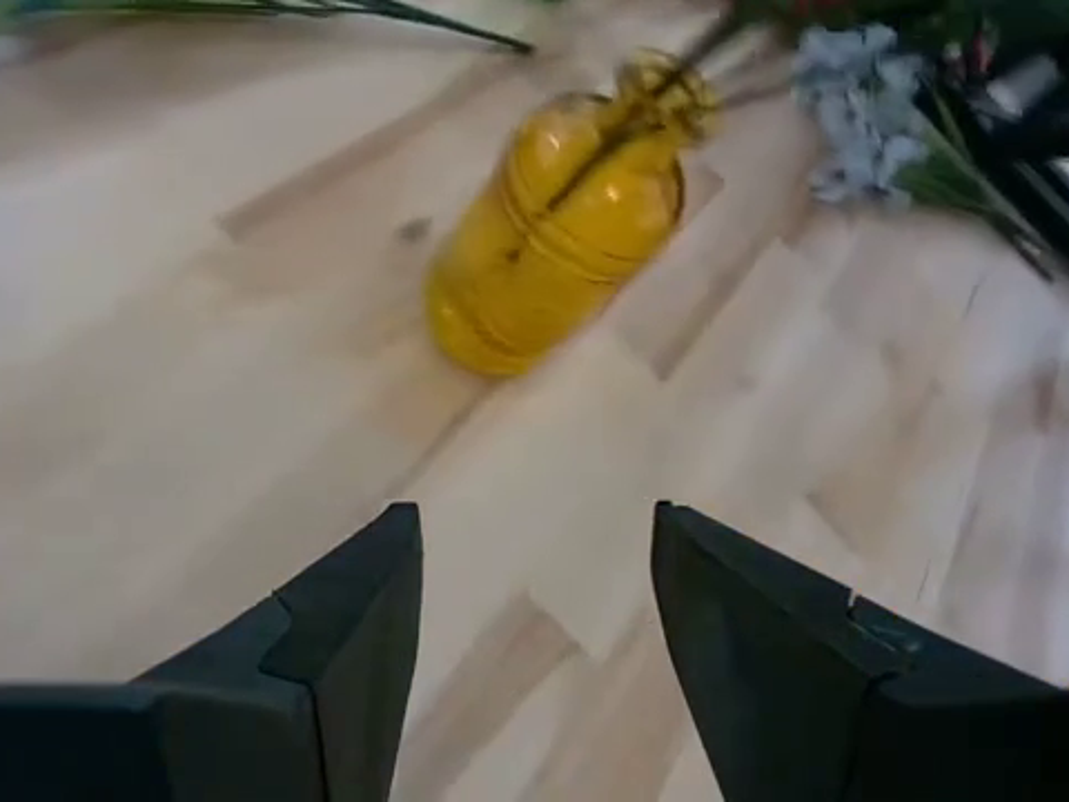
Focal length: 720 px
Any idea how wide the yellow vase is? (in centimetres) Digits only.
5.9
Camera-to-yellow vase range? (in centimetres) Digits only.
22.8
